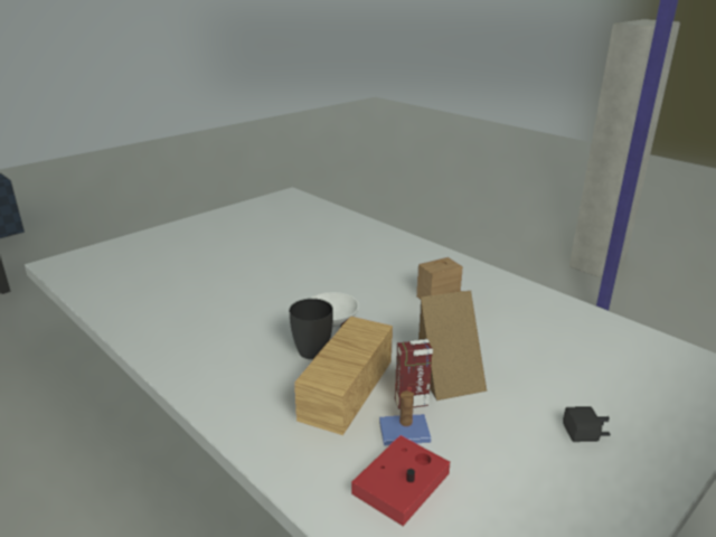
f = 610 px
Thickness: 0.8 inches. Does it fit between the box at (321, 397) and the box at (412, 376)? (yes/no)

Yes.

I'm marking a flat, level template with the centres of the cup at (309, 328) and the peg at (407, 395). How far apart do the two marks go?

About 9.4 inches.

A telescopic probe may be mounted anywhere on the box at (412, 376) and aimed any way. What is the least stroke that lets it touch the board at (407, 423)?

About 0.9 inches.

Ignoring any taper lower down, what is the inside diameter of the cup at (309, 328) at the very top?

About 2.8 inches.

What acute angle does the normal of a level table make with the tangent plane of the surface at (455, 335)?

About 32°.

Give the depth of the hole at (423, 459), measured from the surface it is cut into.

About 0.5 inches.

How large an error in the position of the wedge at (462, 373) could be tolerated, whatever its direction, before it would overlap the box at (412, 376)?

About 0.6 inches.

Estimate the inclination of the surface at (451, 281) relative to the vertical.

About 0°.

